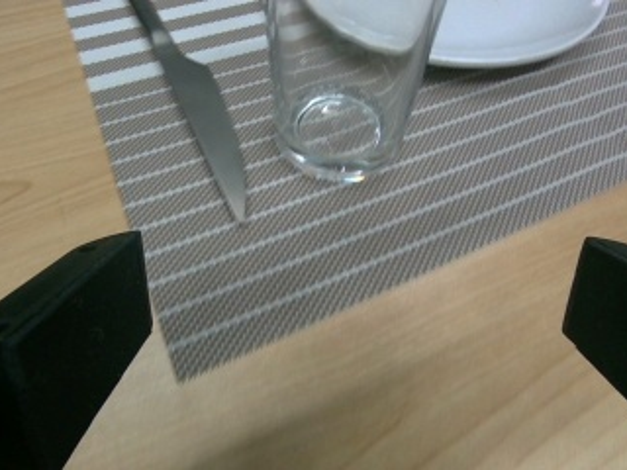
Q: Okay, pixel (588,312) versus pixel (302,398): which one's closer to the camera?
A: Pixel (588,312).
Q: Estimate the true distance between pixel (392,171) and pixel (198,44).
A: Approx. 13.1 cm.
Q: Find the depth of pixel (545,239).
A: Approx. 17.2 cm.
